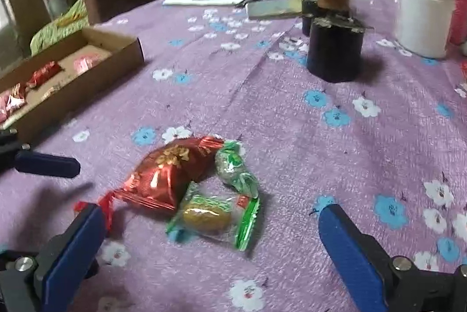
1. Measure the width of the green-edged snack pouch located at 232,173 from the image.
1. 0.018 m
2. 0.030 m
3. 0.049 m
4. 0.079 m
1
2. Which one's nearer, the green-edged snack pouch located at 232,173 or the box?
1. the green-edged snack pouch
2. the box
1
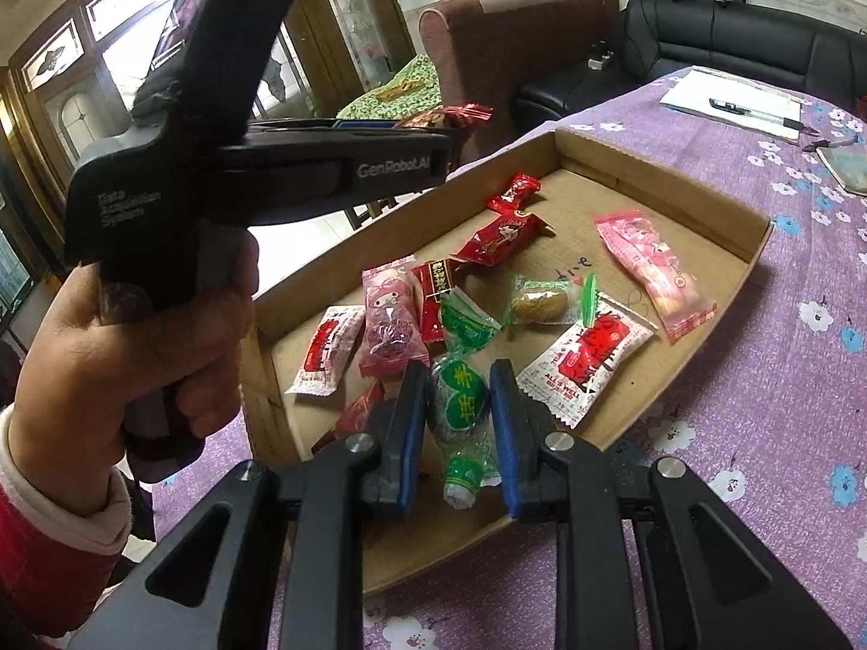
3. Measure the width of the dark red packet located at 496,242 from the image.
0.025 m
